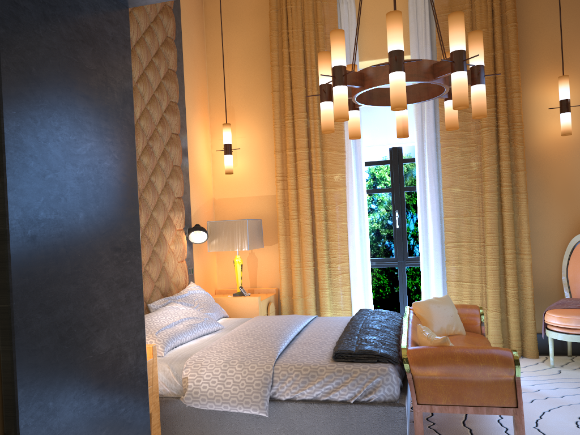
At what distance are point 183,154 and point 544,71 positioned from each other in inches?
139

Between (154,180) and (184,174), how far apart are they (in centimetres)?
63

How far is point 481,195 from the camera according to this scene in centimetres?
479

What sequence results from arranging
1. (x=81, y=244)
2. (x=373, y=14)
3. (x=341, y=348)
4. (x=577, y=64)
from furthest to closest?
(x=373, y=14)
(x=577, y=64)
(x=341, y=348)
(x=81, y=244)

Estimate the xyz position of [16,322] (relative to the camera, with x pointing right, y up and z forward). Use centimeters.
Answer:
(-64, -22, 118)

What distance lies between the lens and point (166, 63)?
445 cm

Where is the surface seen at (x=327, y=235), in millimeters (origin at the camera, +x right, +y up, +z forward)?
(386, -75, 5145)

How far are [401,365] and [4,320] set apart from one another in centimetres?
238

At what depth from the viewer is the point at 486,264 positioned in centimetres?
476

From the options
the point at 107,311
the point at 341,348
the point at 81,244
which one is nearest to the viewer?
the point at 81,244

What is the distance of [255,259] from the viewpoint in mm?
5484

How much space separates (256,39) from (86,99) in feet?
14.2

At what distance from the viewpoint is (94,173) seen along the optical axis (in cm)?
150

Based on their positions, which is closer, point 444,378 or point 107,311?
point 107,311

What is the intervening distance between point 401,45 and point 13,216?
223cm

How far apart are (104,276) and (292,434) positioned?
178 cm

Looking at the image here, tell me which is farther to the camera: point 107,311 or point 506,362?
point 506,362

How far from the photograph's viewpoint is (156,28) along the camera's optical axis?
433 centimetres

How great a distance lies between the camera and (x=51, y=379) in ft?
4.21

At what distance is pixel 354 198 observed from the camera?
5063 mm

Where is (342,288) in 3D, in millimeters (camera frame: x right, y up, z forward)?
(534, -617, 5119)

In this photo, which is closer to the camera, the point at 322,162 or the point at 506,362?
the point at 506,362

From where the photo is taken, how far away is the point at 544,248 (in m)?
4.78
